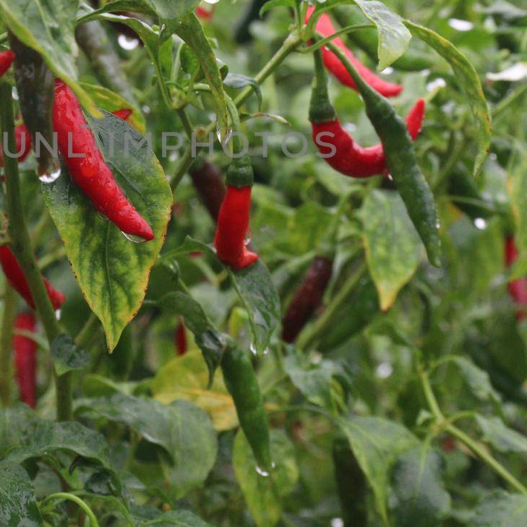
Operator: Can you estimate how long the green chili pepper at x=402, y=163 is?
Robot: 6.9cm
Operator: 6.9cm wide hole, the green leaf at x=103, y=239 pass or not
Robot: Yes
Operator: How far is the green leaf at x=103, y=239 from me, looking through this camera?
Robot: 35.8cm
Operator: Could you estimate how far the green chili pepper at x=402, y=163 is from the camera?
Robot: 40.2cm
